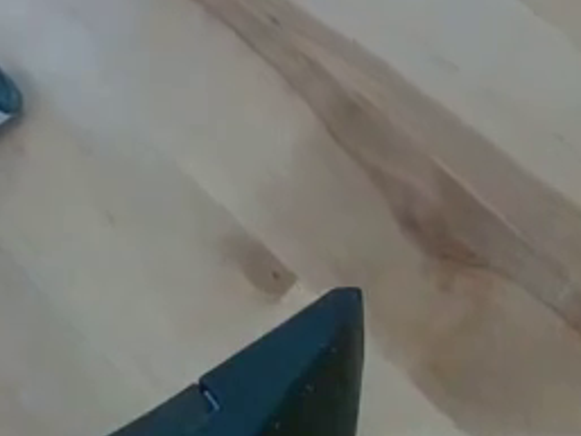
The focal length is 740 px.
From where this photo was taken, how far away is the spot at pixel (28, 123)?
21.3 cm

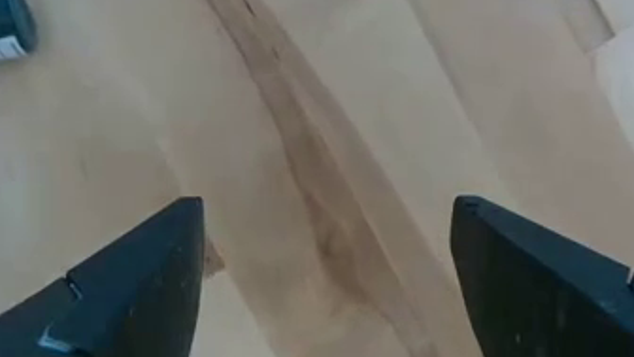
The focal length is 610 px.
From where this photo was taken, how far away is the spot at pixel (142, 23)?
17.9 cm

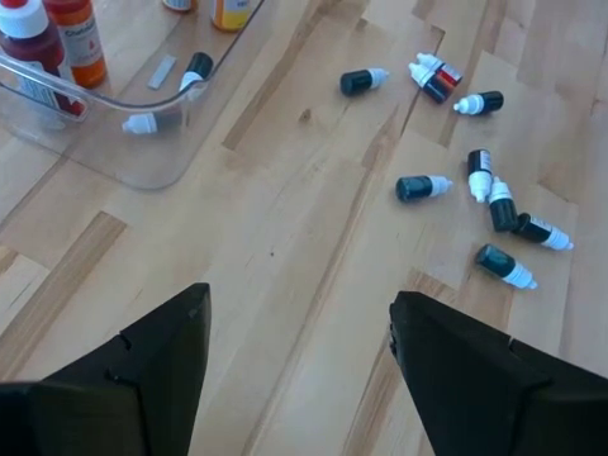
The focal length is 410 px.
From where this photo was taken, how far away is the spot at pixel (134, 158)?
30.1 cm

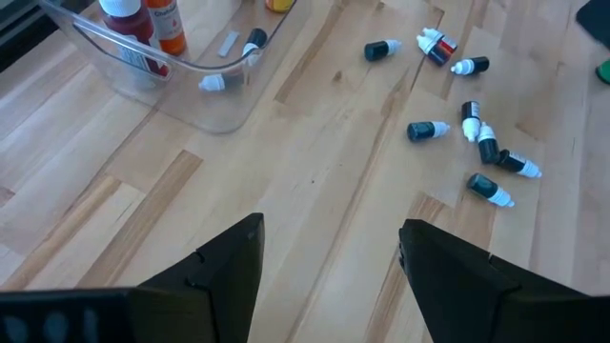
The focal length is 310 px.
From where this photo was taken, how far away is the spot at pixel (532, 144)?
36.8 cm

